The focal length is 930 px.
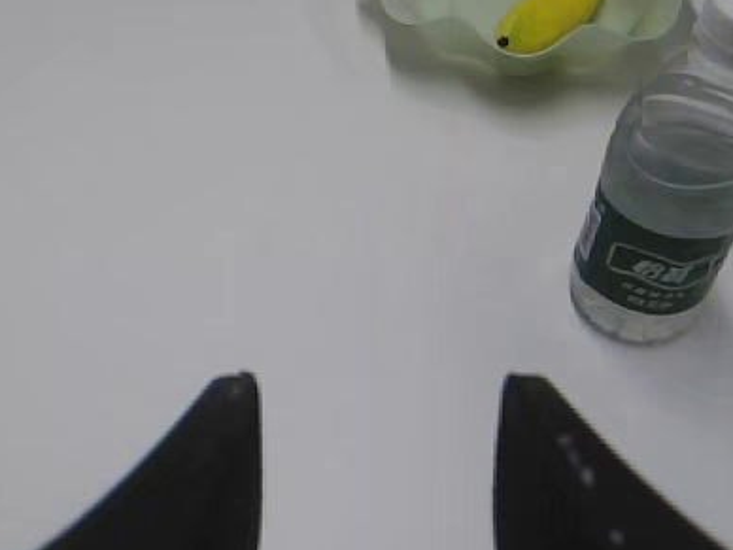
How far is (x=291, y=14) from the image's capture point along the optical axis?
58.1 cm

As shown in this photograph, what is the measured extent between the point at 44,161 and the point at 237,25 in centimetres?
15.3

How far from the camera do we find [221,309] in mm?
436

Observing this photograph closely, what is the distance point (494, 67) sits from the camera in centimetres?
51.9

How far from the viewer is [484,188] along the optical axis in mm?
487

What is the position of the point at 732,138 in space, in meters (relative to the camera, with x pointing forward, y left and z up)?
(0.332, -0.131, 0.049)

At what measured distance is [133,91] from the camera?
0.532m

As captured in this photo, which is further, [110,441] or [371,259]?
[371,259]

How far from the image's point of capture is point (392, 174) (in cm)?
49.2

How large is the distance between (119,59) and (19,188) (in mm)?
112

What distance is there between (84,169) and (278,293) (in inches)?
5.39

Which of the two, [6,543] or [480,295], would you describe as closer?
[6,543]

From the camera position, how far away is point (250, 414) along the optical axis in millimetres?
109

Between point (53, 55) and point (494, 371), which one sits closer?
point (494, 371)

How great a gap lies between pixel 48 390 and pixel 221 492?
1.109 ft

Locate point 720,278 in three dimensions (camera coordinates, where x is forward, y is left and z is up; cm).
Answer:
(45.3, -17.0, -0.1)

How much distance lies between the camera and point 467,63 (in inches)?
21.33
